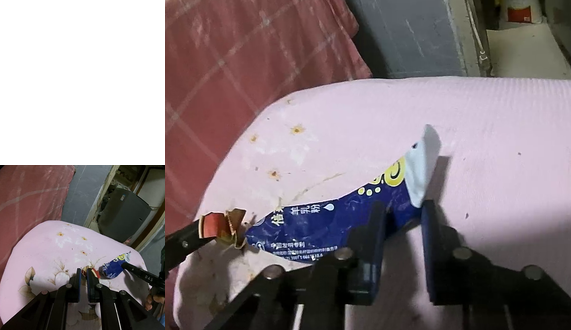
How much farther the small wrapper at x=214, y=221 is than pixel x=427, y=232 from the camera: 5.2 cm.
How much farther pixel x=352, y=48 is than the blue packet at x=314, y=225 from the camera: 31.5 cm.
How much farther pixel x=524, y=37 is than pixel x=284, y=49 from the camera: 51.4 cm.
